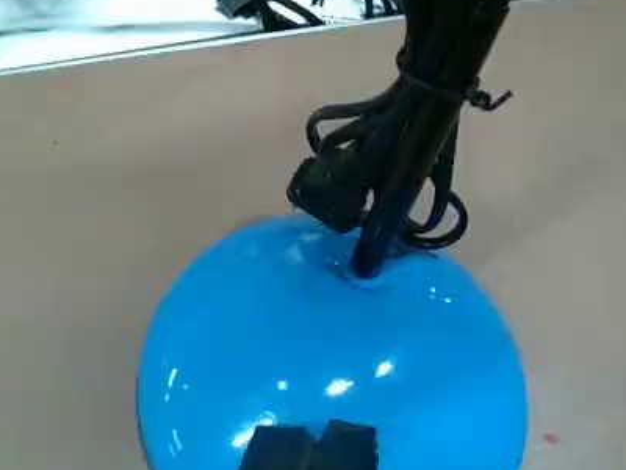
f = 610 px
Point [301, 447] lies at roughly 131 millimeters from the camera.
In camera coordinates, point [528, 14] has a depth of 373 millimeters.
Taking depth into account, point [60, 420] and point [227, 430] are 55 millimeters apart.
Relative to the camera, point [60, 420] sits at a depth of 200 millimeters.
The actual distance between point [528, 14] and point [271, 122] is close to 193 millimeters.
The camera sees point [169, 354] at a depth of 206 millimeters.
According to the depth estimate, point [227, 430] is 196 millimeters from the camera.
